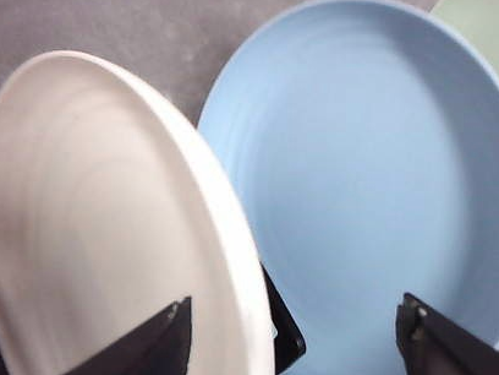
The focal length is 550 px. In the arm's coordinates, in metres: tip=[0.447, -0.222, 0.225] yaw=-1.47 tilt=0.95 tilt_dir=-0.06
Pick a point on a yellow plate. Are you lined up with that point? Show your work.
Yellow plate: at (98, 262)
Spot straight below the gripper: (282, 338)
Offset right in the image ≈ -0.064 m
Offset up in the image ≈ 0.058 m
Image right, in the arm's axes = (cos(yaw), sin(yaw)) = (cos(-1.47), sin(-1.47)) = (0.101, -0.995)
Image up, in the arm's axes = (-sin(yaw), cos(yaw)) = (0.995, 0.101)
Move = offset right × image right + offset up × image up = -0.064 × (0.101, -0.995) + 0.058 × (0.995, 0.101) = (0.051, 0.070) m
Target = tip + move = (0.447, -0.222) + (0.051, 0.070) = (0.498, -0.152) m
Length of the move = √(0.051² + 0.070²) = 0.087 m
Lined up (within 0.02 m)? 0.087 ≥ 0.02, so no
